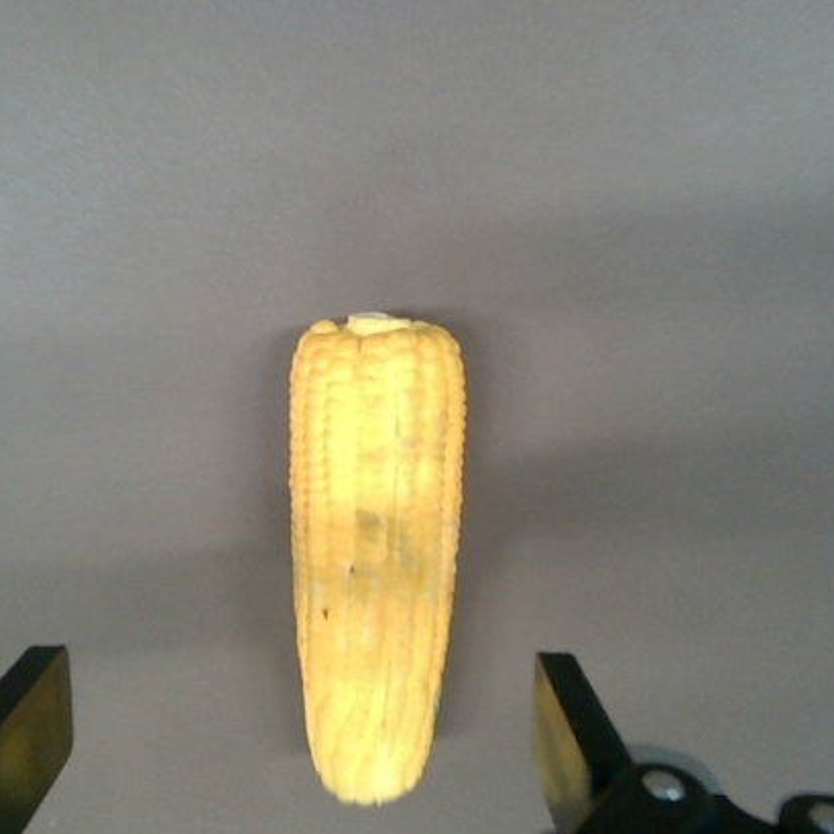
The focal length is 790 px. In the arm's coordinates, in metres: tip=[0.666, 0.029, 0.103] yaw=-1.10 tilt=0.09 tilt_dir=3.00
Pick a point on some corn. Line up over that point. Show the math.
Corn: at (377, 411)
Spot straight below the gripper: (332, 554)
Error right in the picture ≈ 0.013 m
Error up in the picture ≈ 0.041 m
Picture right, in the arm's axes = (cos(yaw), sin(yaw)) = (cos(-1.10), sin(-1.10)) = (0.454, -0.891)
Picture up, in the arm's axes = (-sin(yaw), cos(yaw)) = (0.891, 0.454)
Move = error right · picture right + error up · picture up = 0.013 · (0.454, -0.891) + 0.041 · (0.891, 0.454) = (0.042, 0.007) m
Target = tip + move = (0.666, 0.029) + (0.042, 0.007) = (0.708, 0.036) m
Length of the move = √(0.042² + 0.007²) = 0.043 m
Lined up before moving (within 0.02 m)? 0.043 ≥ 0.02, so no
